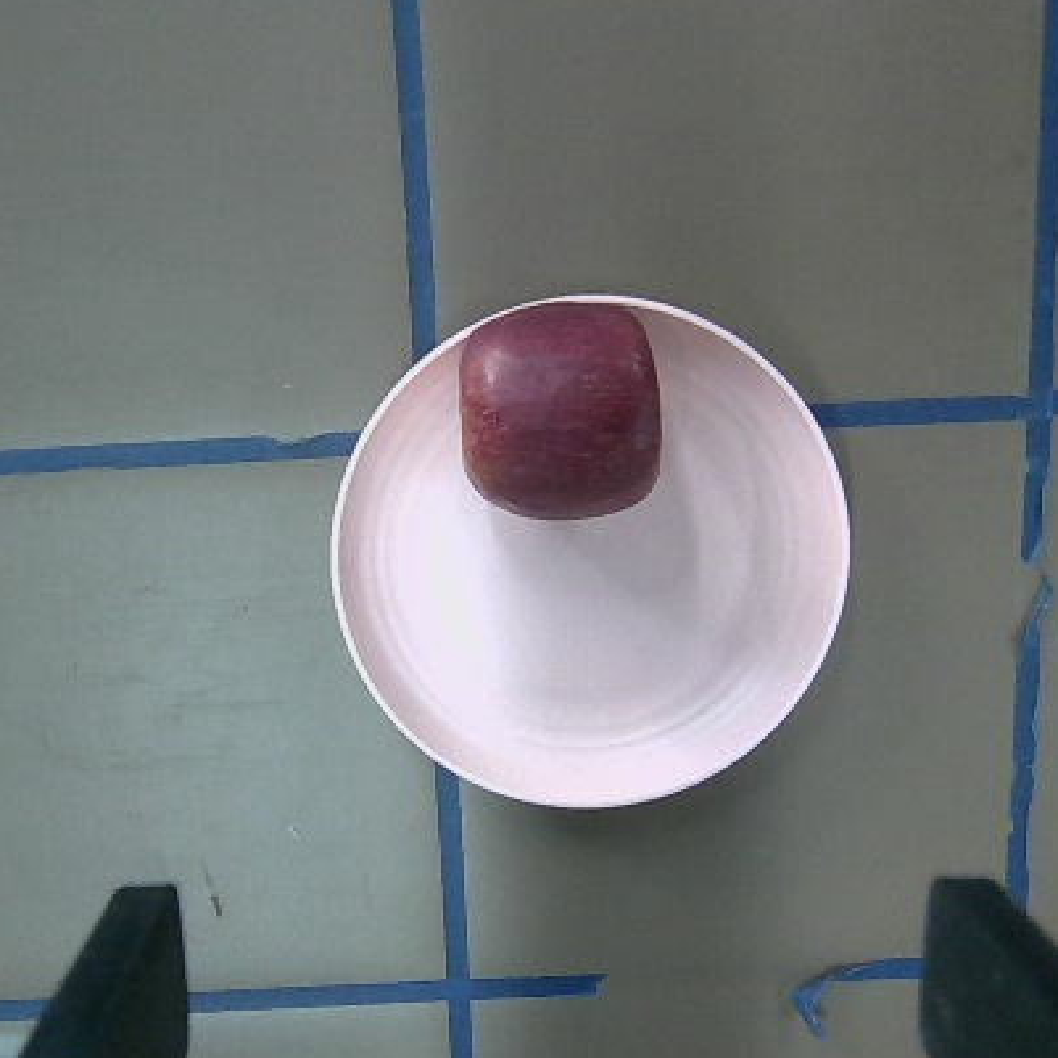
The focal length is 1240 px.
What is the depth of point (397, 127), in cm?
46.3
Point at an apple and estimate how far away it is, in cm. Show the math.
Position in the image: (560, 410)
Edge pixels: (560, 302), (560, 518)
Size in pixels = 518 - 302 = 216 px
True size ≈ 7.3 cm
Distance = focal length * true size / size in pixels = 1240 * 7.3 / 216 = 41.9 cm
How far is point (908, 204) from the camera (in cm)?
46.7
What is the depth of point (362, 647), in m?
0.480
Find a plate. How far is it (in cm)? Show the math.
Position in the image: (579, 660)
Edge pixels: (344, 636), (837, 472)
Size in pixels = sqrt((837 - 344)^2 + (636 - 472)^2) = 520 px
True size ≈ 19.7 cm
Distance = focal length * true size / size in pixels = 1240 * 19.7 / 520 = 47.0 cm
